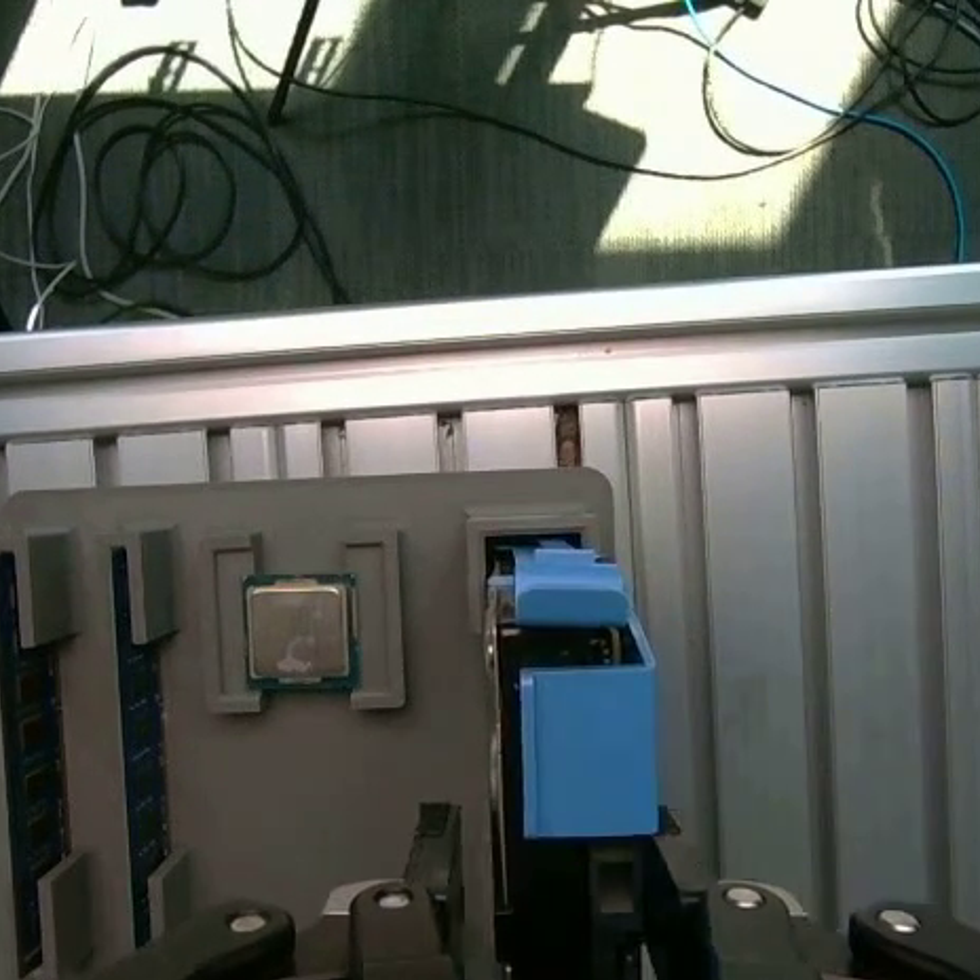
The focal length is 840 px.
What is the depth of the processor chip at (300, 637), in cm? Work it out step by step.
Physical size ≈ 3.6 cm
Endpoints: (300, 577), (300, 687)
Size in the image = 687 - 577 = 110 px
Distance from the camera = focal length · physical size / size in the image = 840 · 3.6 / 110 = 27.5 cm
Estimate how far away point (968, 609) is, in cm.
28.5
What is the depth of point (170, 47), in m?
1.107
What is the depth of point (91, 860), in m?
0.284
